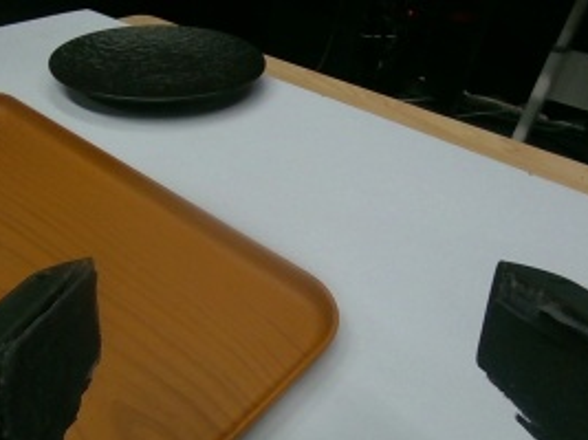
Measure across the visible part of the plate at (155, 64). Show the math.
Physical span ≈ 20.6 cm
Opposite edges: (49, 64), (263, 64)
Span in pixels = 263 − 49 = 214 px
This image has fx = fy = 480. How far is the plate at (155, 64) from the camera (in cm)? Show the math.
Distance = focal length × physical span ÷ span in pixels = 480 × 20.6 ÷ 214 = 46.2 cm
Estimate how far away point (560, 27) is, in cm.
153.6
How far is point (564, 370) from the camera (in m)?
0.074
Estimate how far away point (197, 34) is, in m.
0.538
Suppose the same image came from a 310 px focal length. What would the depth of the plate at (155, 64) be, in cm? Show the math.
Distance = focal length × physical span ÷ span in pixels = 310 × 20.6 ÷ 214 = 29.8 cm
